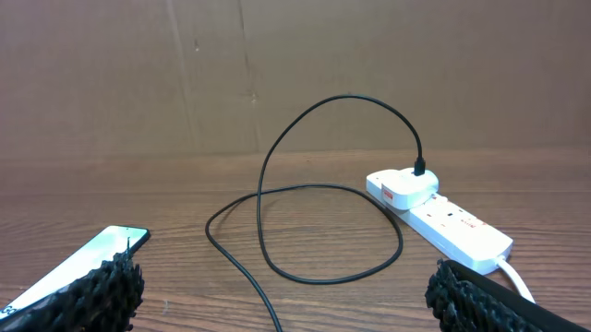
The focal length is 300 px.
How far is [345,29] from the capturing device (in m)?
0.538

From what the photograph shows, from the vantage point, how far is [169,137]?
0.675 meters

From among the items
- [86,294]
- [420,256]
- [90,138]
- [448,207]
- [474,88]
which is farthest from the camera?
[90,138]

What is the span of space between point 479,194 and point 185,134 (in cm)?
57.5

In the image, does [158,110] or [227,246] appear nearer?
[227,246]

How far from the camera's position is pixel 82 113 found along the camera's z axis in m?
0.680

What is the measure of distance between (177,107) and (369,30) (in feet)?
1.368

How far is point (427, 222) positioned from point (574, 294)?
0.141 metres

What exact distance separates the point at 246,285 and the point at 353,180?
10.33 inches

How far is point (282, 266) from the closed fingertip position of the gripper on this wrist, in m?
0.266

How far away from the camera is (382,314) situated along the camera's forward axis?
0.919ft

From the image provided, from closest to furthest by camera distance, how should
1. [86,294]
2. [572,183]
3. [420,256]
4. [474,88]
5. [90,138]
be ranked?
[86,294] < [420,256] < [572,183] < [474,88] < [90,138]

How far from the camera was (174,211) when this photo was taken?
0.474 m

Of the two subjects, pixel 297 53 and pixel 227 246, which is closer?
pixel 227 246

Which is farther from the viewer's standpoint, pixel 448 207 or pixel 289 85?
pixel 289 85

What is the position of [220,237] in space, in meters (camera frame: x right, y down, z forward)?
(-0.098, 0.099, 0.406)

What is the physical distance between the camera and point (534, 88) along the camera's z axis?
1.747 ft

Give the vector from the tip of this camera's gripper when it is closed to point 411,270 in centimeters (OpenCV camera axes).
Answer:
(12.9, 8.0, 23.0)

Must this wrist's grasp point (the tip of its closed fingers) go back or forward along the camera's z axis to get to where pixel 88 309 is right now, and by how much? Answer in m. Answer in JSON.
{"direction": "back", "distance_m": 0.025}

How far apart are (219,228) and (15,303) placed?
0.229 m

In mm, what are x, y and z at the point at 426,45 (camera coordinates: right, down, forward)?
(237, -212, 529)

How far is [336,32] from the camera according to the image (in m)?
0.542

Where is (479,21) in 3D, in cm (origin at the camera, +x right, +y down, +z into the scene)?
(31.7, -24.3, 50.3)

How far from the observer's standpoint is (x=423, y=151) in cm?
58.8

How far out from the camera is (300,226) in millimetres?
412

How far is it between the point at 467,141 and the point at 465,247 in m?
0.344

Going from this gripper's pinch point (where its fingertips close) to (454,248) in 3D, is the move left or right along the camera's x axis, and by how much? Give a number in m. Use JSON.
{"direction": "right", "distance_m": 0.175}
